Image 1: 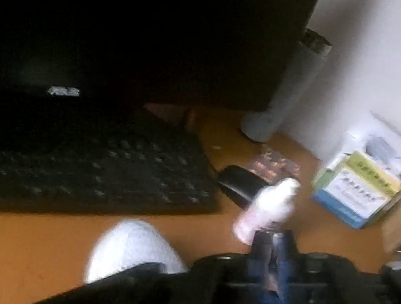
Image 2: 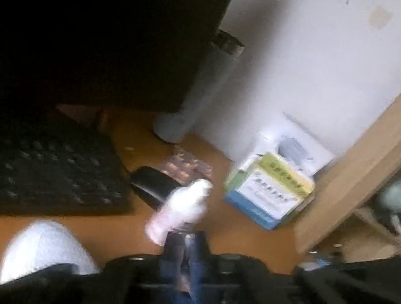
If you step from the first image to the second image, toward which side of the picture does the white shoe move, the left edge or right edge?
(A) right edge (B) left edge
(B)
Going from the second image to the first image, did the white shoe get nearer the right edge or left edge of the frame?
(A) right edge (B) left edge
(A)
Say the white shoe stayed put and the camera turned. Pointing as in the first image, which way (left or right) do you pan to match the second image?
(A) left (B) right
(B)
